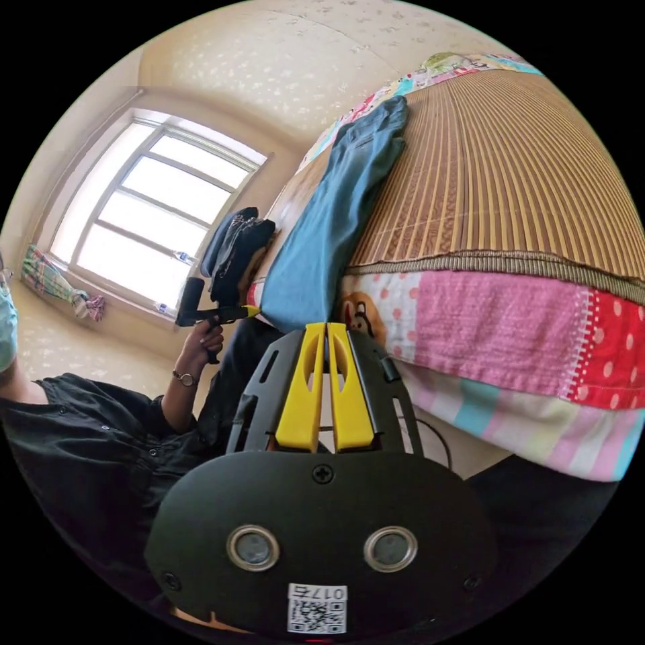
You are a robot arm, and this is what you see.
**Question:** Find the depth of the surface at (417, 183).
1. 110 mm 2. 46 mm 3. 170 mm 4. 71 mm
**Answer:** 3

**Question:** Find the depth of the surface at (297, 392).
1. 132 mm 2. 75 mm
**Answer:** 2

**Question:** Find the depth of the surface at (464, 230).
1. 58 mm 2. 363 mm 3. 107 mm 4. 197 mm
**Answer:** 3

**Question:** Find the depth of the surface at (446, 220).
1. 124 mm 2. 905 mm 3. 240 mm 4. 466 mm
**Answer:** 1

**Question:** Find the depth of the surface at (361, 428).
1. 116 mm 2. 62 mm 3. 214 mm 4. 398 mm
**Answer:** 2

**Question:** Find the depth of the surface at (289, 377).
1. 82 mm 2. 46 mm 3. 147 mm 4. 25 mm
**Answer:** 1

